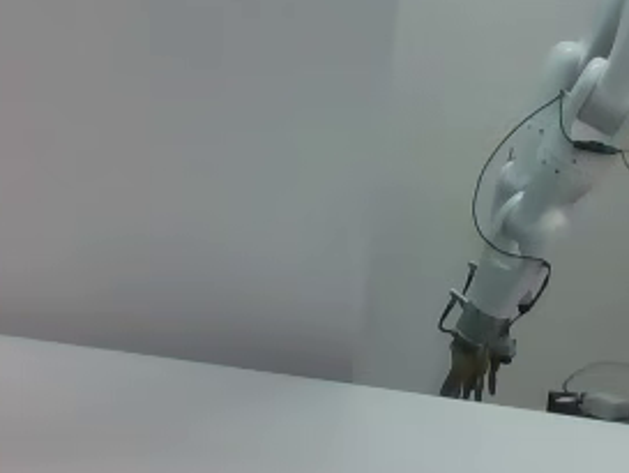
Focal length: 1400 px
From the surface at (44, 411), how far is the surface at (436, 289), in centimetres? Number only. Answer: 184.4
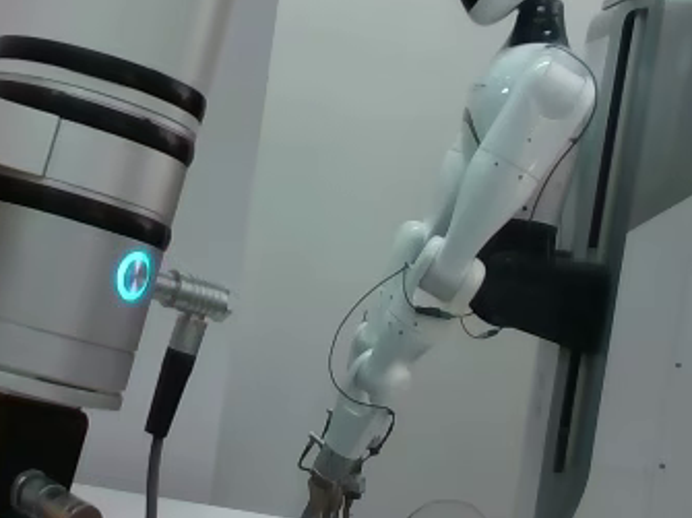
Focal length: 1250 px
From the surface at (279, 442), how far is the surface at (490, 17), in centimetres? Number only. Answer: 97.5
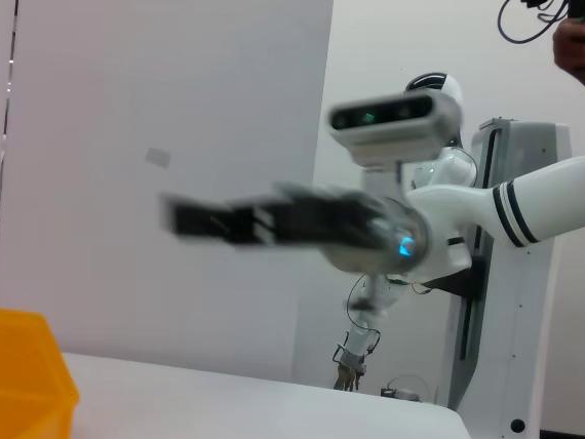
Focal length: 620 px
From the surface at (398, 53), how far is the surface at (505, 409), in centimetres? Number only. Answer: 138.3
